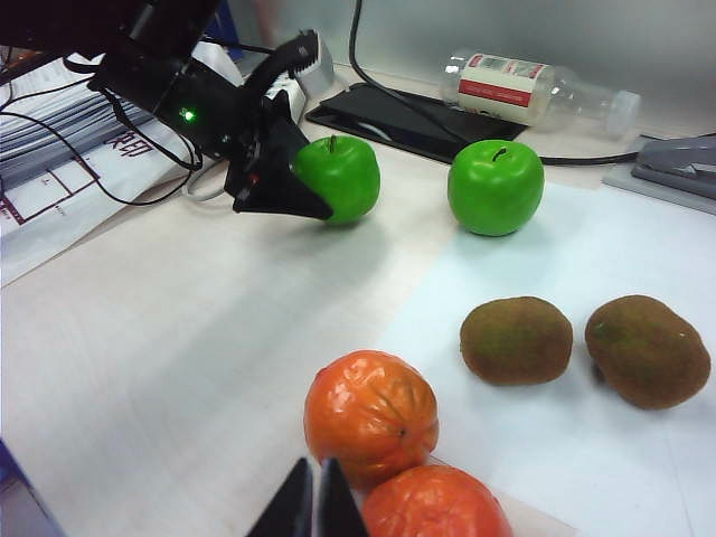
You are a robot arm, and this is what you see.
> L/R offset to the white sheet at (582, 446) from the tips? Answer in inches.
5.4 inches to the right
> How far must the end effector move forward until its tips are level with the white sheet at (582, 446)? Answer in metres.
0.145 metres
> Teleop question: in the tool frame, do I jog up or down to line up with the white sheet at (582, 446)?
down
